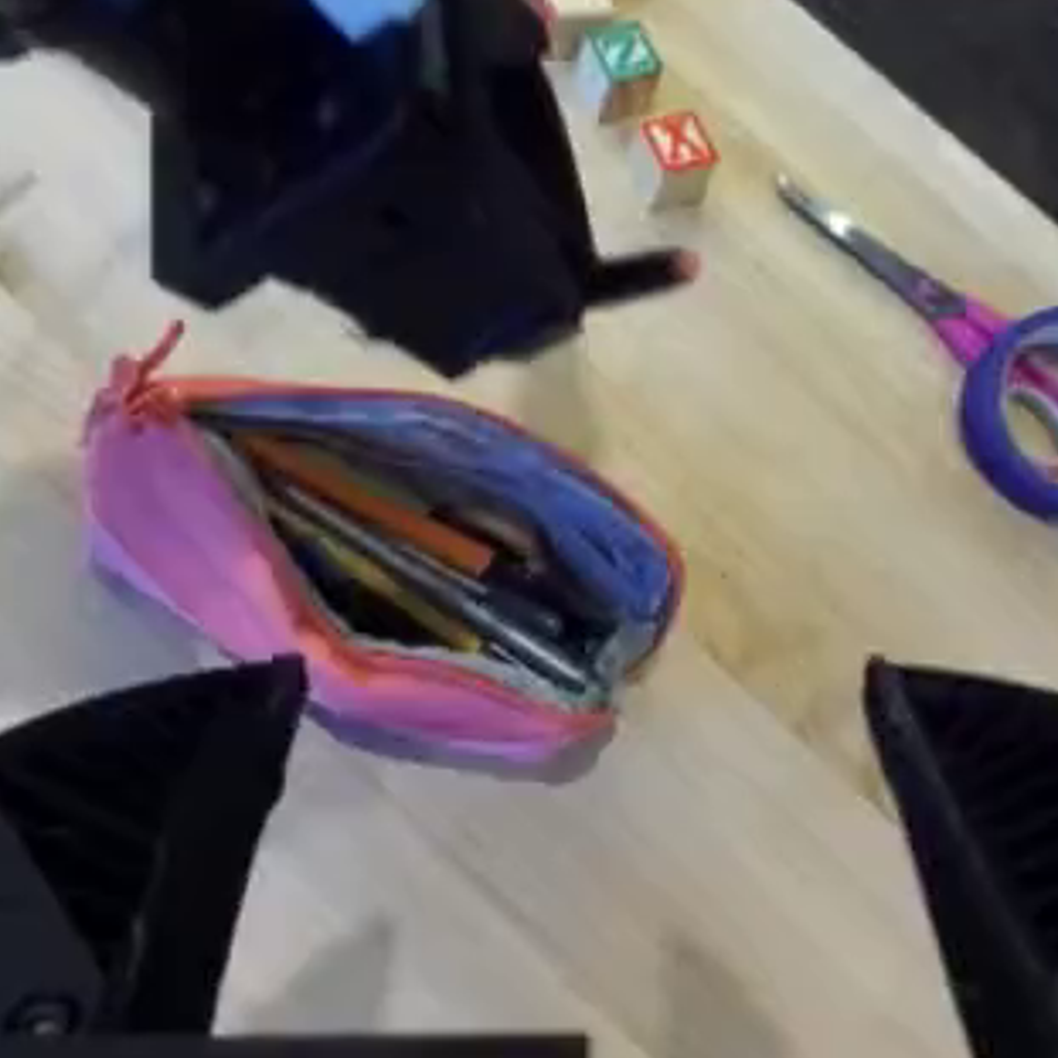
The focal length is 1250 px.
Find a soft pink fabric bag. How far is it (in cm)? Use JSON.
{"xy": [185, 539], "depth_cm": 44.2}
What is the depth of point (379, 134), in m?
0.23
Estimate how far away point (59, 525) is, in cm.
48.5
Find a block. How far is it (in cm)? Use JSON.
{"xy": [620, 66], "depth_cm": 58.1}
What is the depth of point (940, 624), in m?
0.55
